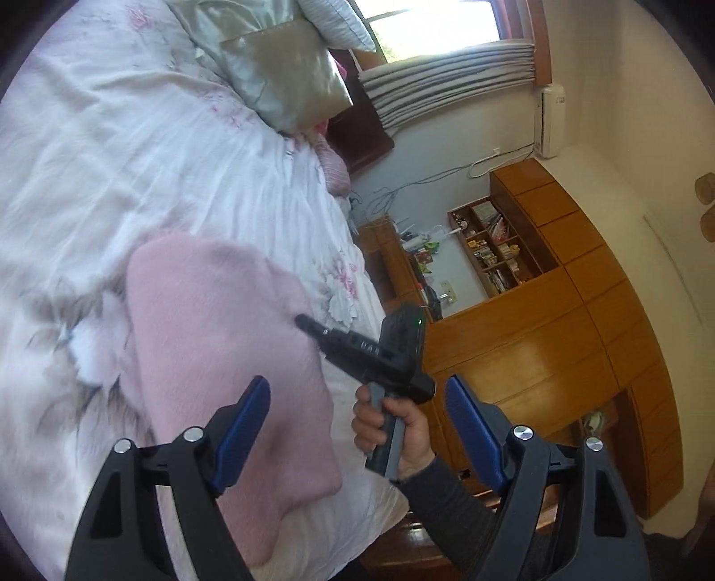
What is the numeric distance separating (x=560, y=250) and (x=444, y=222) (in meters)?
1.403

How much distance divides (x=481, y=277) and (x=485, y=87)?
1778 millimetres

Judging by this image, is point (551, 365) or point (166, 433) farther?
point (551, 365)

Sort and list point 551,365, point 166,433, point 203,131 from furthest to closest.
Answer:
point 551,365 → point 203,131 → point 166,433

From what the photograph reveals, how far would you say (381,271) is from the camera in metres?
2.428

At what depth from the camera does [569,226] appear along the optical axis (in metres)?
1.809

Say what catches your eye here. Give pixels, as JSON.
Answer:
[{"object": "dark sleeve", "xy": [447, 505]}]

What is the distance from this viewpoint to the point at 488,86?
139.8cm

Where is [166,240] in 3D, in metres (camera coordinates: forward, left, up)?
(0.197, 0.170, 0.056)

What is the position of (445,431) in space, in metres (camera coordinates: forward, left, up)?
(1.706, -0.621, -0.906)

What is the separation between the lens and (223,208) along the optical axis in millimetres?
370

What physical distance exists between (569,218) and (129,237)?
2.765m

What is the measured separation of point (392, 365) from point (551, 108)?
276.5cm

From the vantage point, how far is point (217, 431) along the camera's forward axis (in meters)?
0.076

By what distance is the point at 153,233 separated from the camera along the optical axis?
222 millimetres

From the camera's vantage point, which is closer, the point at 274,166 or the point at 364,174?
the point at 274,166

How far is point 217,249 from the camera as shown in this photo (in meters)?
0.235

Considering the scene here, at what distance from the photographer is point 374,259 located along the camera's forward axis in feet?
8.202
